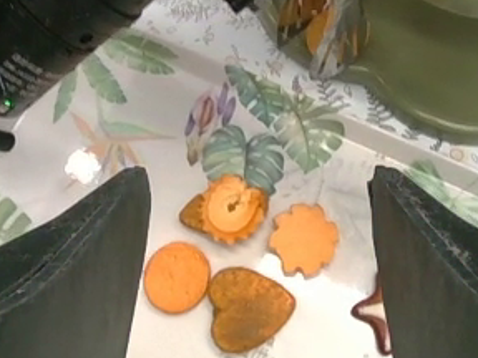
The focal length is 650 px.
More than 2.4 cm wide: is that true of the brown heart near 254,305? yes
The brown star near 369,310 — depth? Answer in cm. Roughly 38.9 cm.
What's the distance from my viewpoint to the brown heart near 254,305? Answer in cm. That's 39.1 cm.
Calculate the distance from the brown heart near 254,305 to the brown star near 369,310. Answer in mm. About 69 mm.
